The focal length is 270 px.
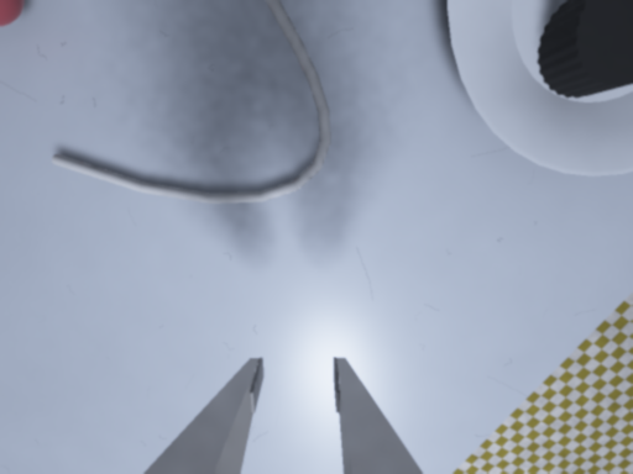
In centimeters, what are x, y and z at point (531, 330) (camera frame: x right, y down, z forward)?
(15.5, 6.8, 19.3)

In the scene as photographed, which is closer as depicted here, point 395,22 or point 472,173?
point 395,22

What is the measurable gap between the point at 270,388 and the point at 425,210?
0.555 feet

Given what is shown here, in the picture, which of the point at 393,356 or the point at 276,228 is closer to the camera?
the point at 276,228

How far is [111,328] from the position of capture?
0.604 ft

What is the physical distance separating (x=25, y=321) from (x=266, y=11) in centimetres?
24.9

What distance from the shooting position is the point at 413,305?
186mm

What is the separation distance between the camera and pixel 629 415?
1064mm

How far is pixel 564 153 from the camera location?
0.485ft

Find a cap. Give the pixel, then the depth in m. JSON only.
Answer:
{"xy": [587, 47], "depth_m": 0.126}

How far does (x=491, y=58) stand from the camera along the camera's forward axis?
13.9 cm

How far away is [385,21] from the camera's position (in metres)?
0.144

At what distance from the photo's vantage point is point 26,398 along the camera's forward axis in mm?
196

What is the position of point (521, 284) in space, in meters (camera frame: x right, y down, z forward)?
(0.141, 0.033, 0.184)

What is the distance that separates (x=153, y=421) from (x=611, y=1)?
368 millimetres

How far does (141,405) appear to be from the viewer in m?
0.200

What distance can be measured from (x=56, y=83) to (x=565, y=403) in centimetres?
160.4

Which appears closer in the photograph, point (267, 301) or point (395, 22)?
point (395, 22)
